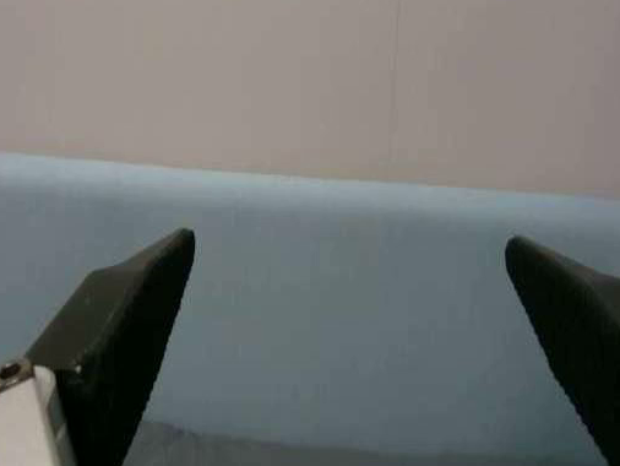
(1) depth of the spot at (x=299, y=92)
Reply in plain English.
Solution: I'd say 46 centimetres.
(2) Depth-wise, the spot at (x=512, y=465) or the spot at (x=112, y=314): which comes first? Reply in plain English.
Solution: The spot at (x=112, y=314), it seems.
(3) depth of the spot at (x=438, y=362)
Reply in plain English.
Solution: The camera is 40 centimetres from the spot at (x=438, y=362).
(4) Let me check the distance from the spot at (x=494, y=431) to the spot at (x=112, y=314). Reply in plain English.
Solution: Somewhere around 43 centimetres.
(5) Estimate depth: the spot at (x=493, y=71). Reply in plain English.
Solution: Its depth is about 44 centimetres.
